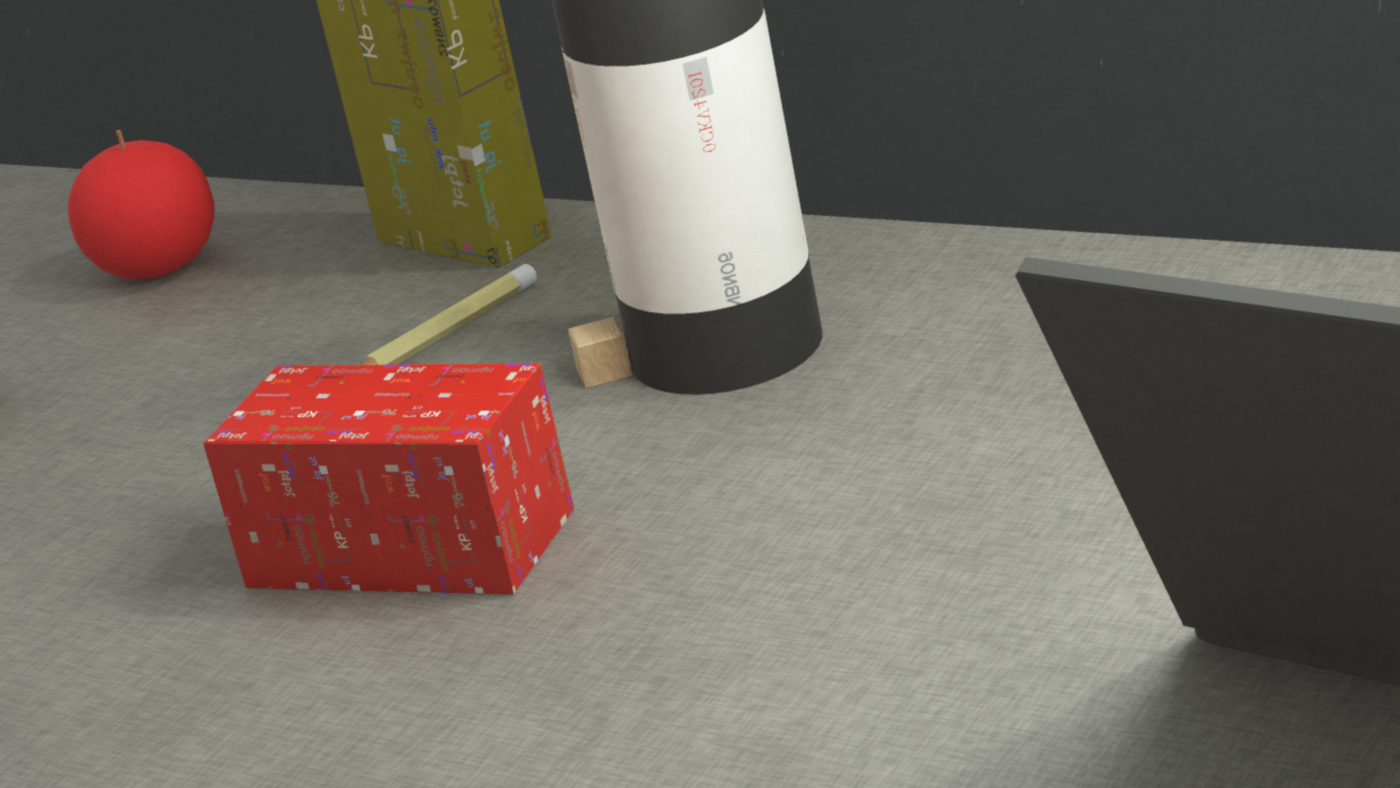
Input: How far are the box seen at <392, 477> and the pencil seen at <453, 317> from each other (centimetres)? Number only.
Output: 25.0
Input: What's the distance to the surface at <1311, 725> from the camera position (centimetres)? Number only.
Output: 95.4
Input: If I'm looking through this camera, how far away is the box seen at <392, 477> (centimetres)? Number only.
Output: 112.1
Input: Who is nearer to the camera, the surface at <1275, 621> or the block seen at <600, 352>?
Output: surface at <1275, 621>
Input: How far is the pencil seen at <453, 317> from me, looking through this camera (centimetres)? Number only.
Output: 136.1
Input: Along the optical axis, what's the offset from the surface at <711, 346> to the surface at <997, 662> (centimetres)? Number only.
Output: -22.2
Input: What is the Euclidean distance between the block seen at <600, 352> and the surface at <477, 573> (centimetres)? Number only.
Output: 17.7
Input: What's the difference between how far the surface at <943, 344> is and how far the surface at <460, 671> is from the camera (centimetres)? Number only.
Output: 17.2
